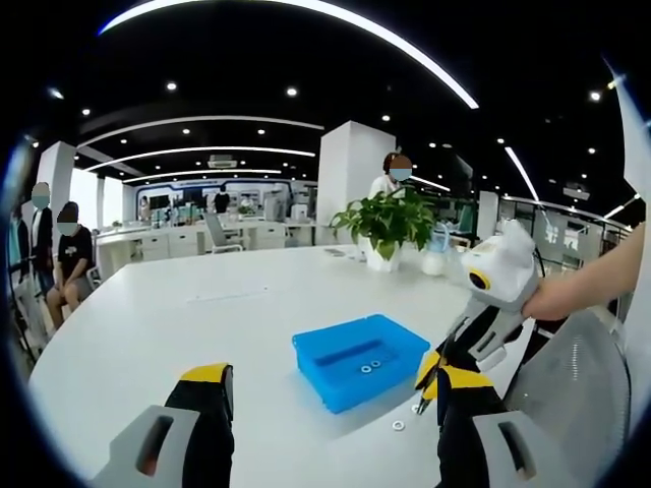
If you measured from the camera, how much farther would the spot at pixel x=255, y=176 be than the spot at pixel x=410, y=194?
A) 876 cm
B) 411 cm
B
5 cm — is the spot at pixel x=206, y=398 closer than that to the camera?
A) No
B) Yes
A
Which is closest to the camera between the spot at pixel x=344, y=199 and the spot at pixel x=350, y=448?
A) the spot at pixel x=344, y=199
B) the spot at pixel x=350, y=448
B
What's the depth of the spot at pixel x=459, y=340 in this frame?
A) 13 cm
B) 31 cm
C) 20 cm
C
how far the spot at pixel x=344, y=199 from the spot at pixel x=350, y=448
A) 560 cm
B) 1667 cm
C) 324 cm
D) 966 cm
C
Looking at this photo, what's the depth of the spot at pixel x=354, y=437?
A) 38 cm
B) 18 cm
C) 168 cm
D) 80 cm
B
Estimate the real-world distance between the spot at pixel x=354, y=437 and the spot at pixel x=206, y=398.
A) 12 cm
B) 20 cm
B
